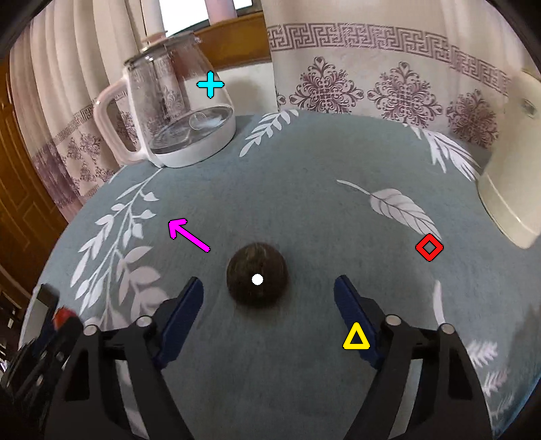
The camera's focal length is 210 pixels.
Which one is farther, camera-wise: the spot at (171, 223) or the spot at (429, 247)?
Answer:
spot at (171, 223)
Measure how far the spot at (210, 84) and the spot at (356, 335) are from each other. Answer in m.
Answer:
0.316
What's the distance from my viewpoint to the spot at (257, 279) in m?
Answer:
0.123
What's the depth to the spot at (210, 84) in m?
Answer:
0.239
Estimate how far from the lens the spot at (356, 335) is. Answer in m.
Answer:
0.078
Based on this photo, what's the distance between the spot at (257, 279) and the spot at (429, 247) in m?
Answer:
0.138
